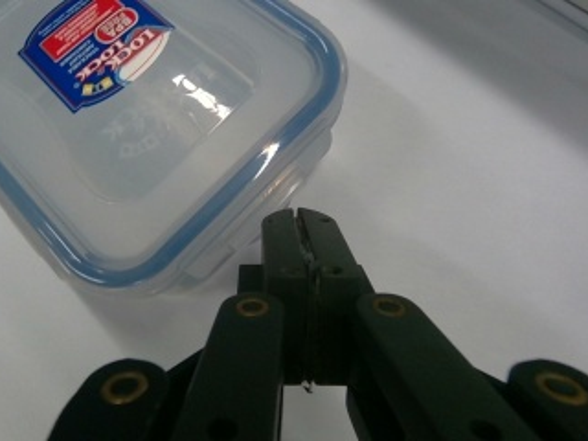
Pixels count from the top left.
What distance is there between the surface at (344, 140) and the surface at (515, 33), in m?
0.081 metres
Give me the range from the camera to the surface at (248, 250). Give it in m.
0.138 metres
Which sits in front relative to the camera, the surface at (476, 17) or the surface at (56, 353)?
The surface at (56, 353)
How distant is the surface at (33, 418) from the surface at (572, 291), in m?
0.184 metres
